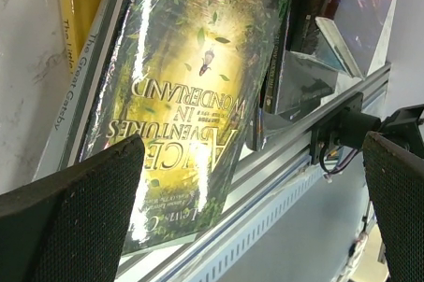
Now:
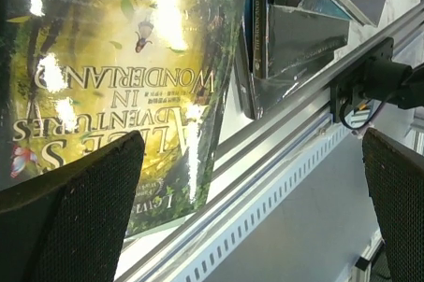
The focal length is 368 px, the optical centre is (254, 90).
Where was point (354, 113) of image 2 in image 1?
[327, 158]
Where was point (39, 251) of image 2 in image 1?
on the gripper
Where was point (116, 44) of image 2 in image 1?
[188, 66]
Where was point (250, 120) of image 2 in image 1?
[251, 151]
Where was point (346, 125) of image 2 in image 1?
[323, 166]
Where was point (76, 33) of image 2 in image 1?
[165, 52]
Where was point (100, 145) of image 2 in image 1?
[160, 152]
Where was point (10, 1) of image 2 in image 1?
[132, 21]
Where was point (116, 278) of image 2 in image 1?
out of view
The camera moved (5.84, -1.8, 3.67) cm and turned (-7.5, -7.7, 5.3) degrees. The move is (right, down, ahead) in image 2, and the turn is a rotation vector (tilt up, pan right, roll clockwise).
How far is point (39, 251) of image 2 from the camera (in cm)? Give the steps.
Same point in image 1: it moves with the camera, so can't triangulate
Depth ~ 7.8 cm
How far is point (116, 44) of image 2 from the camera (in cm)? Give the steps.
Same point in image 1: (188, 66)
Lens distortion: small
Without the rotation = (188, 66) rotated by (7.5, 7.7, -5.3) degrees = (233, 22)
Disparity in x = 233 - 116 = 117 px
Pixels from centre = 233 - 254 = -21 px
Depth = (focal length * move right - pixels from centre * move ahead) / disparity = (368 * 5.84 - (-21) * 3.67) / 117 = (2149.12 - (-77.07)) / 117 = 2226.19 / 117 = 19.0 cm
